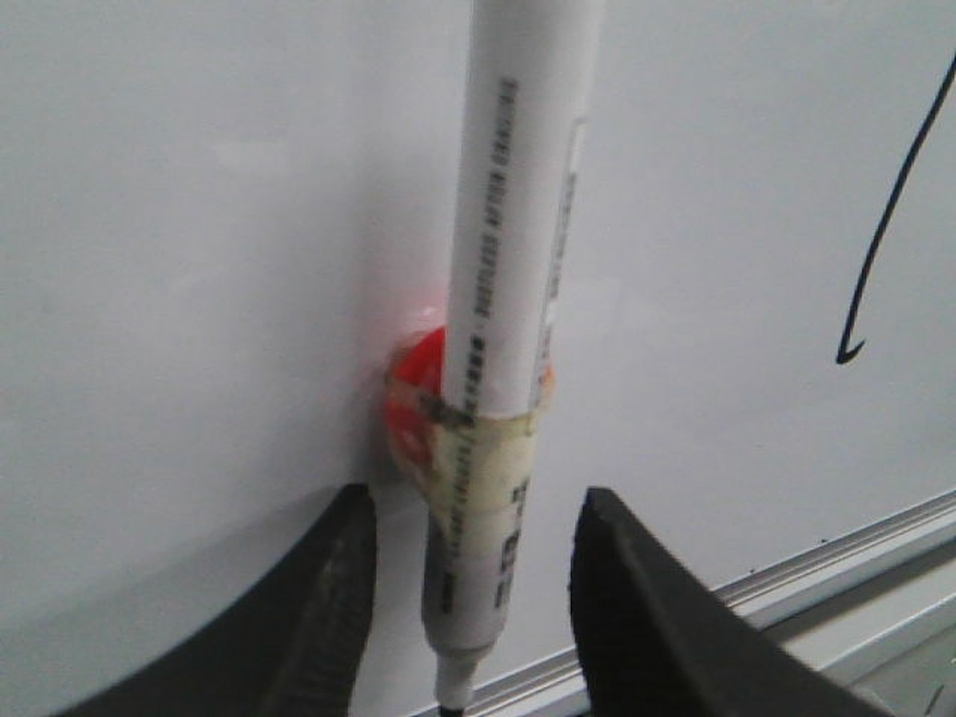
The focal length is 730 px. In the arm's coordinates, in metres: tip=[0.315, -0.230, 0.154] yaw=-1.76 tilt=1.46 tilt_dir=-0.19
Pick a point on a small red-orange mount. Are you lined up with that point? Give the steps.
Small red-orange mount: pixel (411, 392)
Spot straight below the gripper: (462, 668)
Gap right in the image: about -0.012 m
Gap up in the image: about 0.002 m
Image right, in the arm's axes = (cos(yaw), sin(yaw)) = (cos(-1.76), sin(-1.76)) = (-0.188, -0.982)
Image up, in the arm's axes = (-sin(yaw), cos(yaw)) = (0.982, -0.188)
Move = gap right * image right + gap up * image up = -0.012 * (-0.188, -0.982) + 0.002 * (0.982, -0.188) = (0.004, 0.011) m
Goal = tip + move = (0.315, -0.230) + (0.004, 0.011) = (0.319, -0.219) m
Length of the move = sqrt(0.004^2 + 0.011^2) = 0.012 m
Lined up (within 0.02 m)? 0.012 < 0.02, so yes
